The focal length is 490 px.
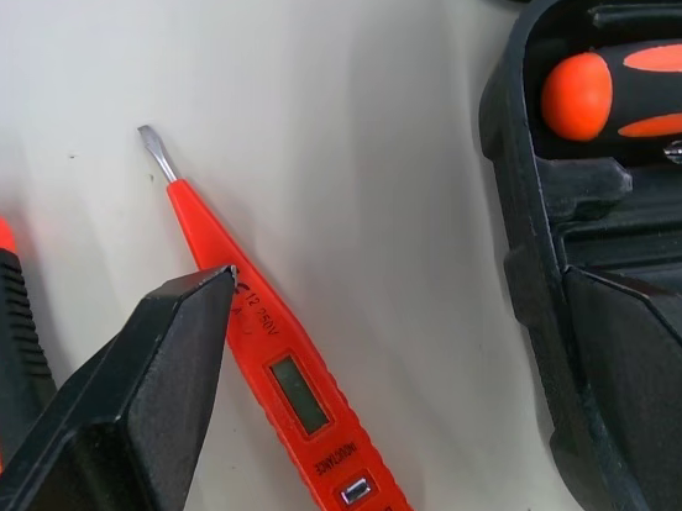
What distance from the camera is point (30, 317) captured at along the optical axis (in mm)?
112

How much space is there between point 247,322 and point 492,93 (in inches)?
3.29

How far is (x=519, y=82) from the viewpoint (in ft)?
0.375

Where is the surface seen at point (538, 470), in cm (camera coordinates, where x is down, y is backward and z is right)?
(5.2, -11.5, 4.7)

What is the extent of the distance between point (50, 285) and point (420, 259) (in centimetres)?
8.9

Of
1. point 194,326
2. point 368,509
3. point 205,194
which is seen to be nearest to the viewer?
point 194,326

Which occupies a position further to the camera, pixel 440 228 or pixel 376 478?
pixel 440 228

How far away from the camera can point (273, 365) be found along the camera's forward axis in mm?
110

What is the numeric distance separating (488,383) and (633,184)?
6.3 cm

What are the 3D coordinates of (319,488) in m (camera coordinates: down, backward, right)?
(0.049, -0.103, -0.005)

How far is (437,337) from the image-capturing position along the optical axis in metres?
0.120

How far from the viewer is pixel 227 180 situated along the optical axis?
12.5 centimetres

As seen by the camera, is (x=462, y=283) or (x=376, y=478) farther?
(x=462, y=283)

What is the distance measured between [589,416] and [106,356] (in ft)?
0.288

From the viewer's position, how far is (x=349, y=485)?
0.103 metres

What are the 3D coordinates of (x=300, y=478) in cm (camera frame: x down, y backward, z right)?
(4.9, -10.6, -0.9)

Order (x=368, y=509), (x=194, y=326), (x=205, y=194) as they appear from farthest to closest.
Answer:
(x=205, y=194)
(x=368, y=509)
(x=194, y=326)

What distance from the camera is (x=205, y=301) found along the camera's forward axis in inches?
3.47

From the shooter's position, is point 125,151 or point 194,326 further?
point 125,151

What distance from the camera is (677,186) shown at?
12.6cm

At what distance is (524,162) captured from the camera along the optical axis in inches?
4.36

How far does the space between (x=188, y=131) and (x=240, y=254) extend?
1.45 inches

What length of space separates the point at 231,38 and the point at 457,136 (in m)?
0.068
